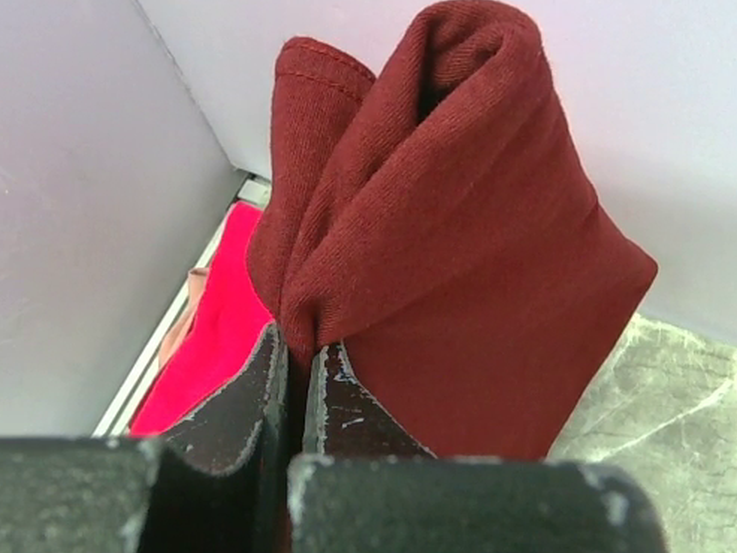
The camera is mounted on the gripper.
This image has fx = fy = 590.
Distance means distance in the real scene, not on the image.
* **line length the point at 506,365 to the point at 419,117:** 8.3 centimetres
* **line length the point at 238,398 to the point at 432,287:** 6.8 centimetres
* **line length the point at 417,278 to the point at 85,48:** 36.3 centimetres
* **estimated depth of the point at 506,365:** 18.0 centimetres
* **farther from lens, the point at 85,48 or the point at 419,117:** the point at 85,48
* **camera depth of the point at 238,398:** 9.5 centimetres
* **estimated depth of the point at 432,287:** 15.0 centimetres
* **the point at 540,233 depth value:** 16.6 centimetres
